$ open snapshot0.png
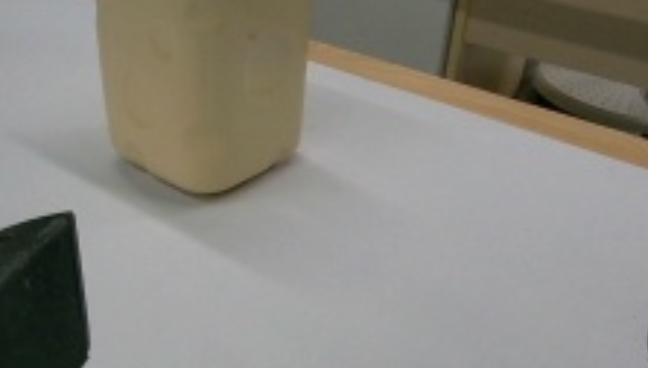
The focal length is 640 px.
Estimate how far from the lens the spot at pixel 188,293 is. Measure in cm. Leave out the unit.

24.8

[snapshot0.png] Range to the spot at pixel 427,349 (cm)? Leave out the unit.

23.2

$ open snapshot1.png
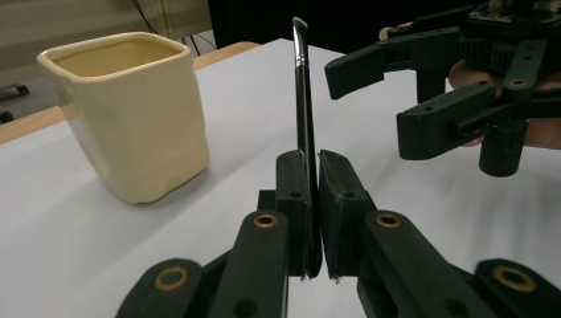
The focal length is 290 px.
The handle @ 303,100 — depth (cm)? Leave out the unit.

11.6

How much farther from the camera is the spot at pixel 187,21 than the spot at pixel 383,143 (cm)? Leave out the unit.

119.8

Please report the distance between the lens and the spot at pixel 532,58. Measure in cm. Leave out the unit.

12.8

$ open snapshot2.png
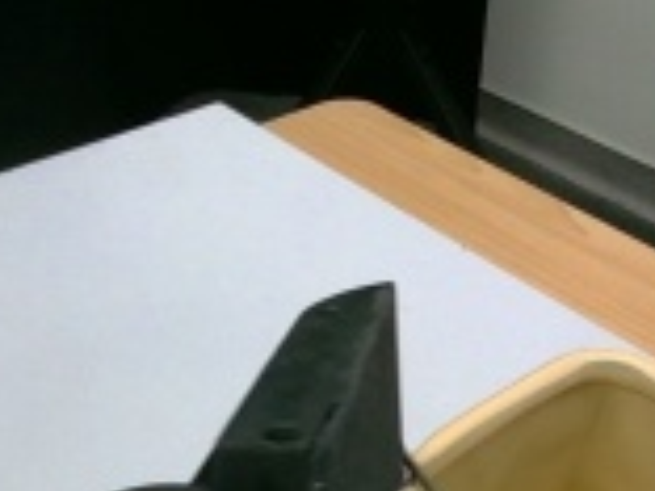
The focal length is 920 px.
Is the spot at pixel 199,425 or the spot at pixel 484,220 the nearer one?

spot at pixel 199,425

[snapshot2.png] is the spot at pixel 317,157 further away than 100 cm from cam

no

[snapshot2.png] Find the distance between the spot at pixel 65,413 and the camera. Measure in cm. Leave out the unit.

35.8

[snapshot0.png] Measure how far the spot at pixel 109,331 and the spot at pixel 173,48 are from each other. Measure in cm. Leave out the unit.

11.7

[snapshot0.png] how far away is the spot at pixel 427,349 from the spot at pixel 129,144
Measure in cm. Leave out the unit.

17.7

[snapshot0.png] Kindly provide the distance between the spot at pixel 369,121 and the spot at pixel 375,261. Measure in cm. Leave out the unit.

14.3

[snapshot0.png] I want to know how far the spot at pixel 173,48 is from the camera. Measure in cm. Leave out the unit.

26.4

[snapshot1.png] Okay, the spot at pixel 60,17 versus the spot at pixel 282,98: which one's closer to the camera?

spot at pixel 282,98

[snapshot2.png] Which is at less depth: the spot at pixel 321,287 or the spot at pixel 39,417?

spot at pixel 39,417

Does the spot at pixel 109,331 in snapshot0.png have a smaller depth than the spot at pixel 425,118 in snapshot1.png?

no

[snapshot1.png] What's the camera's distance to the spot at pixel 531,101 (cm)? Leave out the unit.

11.1

